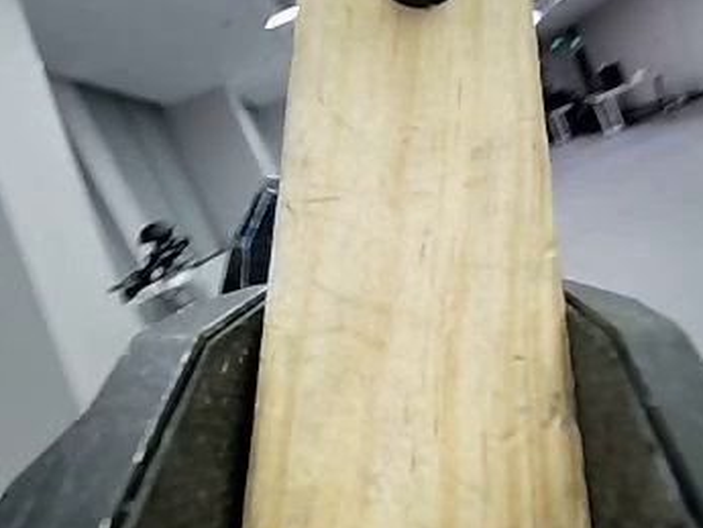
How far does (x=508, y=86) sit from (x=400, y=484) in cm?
5.7

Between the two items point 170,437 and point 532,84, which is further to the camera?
point 532,84

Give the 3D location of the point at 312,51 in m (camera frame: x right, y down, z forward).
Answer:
(-0.006, -0.032, 0.094)

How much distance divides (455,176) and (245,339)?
1.41 inches

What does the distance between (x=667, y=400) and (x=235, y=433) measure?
0.161 feet

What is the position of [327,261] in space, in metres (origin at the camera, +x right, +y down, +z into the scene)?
(-0.003, 0.000, 0.084)

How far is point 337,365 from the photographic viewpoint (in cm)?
7.9

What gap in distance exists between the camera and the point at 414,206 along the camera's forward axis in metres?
0.085

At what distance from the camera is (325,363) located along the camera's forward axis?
0.259ft

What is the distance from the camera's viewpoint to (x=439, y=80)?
0.090 m

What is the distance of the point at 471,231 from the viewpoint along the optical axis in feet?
0.271

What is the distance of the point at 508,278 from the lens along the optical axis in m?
0.080

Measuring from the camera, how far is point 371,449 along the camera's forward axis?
0.075m

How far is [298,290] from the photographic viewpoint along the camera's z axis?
83 mm

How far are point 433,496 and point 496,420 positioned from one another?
12 mm

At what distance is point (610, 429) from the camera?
65mm

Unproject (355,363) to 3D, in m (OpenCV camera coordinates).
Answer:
(0.001, 0.013, 0.079)

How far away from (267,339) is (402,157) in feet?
0.102

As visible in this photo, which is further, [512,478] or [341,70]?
[341,70]

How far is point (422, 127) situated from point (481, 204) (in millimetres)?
15

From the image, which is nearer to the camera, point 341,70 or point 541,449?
point 541,449
